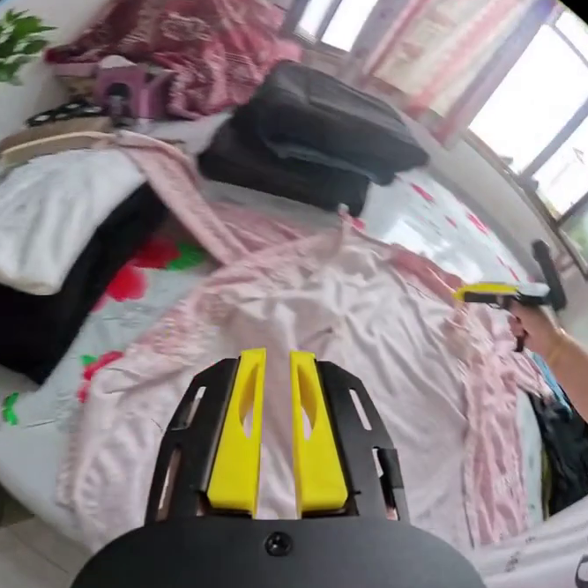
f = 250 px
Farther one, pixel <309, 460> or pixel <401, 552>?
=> pixel <309, 460>
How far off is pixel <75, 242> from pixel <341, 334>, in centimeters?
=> 41
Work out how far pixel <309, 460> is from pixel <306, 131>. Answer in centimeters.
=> 63
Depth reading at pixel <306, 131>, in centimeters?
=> 53
